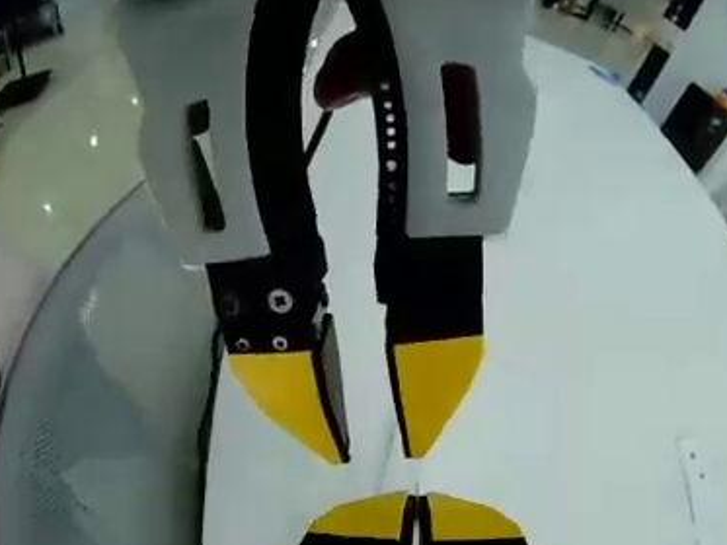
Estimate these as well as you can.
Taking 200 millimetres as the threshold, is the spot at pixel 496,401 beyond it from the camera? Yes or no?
Yes

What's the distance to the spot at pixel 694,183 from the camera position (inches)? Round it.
Roughly 37 inches

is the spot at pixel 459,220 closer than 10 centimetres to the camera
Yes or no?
Yes

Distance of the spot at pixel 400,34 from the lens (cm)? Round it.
Roughly 6 centimetres

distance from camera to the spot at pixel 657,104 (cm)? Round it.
Roughly 232 centimetres

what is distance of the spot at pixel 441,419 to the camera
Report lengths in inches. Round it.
Roughly 4 inches

